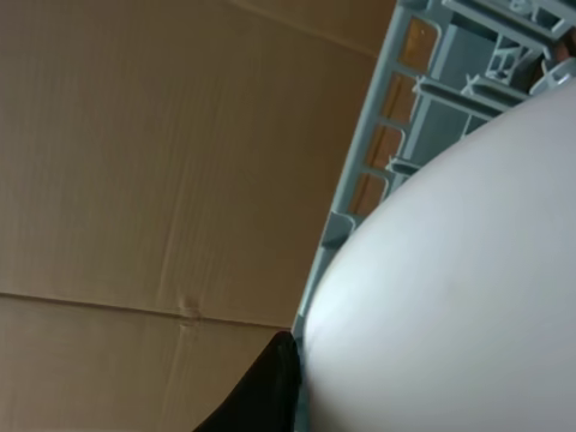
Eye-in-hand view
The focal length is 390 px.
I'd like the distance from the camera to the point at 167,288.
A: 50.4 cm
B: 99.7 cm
A
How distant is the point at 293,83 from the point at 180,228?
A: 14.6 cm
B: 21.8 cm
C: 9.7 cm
B
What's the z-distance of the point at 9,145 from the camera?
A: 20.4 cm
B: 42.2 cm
B
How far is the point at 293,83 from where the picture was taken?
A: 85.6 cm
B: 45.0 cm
B
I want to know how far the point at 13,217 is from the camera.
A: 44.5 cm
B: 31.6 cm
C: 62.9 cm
A
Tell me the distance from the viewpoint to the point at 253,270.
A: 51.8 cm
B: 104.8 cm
A
